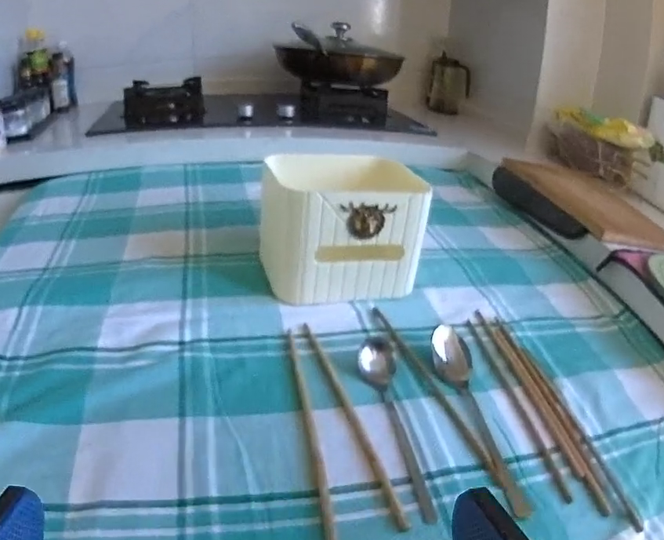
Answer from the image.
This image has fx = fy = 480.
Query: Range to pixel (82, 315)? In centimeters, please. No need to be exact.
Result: 44 cm
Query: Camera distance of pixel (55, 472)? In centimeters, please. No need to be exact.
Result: 27 cm
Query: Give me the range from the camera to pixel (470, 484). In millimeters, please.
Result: 318 mm
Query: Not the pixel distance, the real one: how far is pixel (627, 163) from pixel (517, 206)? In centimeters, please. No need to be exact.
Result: 40 cm
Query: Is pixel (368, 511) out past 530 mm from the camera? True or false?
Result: False
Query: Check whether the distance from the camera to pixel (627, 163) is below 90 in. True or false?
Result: True
